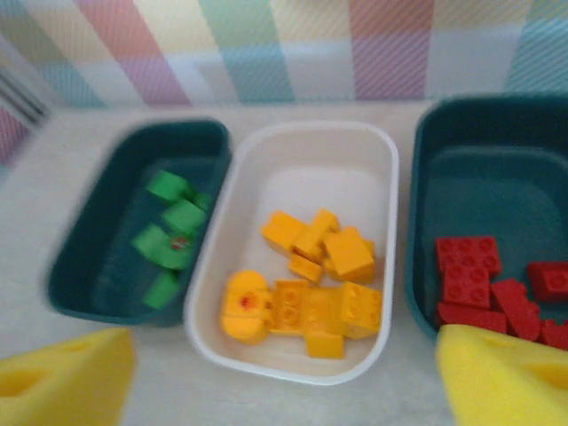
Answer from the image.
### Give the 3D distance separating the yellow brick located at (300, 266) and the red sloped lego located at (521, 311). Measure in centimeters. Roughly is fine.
18

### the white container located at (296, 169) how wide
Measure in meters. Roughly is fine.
0.17

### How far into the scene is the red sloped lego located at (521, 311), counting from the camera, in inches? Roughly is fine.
10

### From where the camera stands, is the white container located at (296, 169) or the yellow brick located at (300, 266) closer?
yellow brick

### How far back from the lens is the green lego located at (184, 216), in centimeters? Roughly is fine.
36

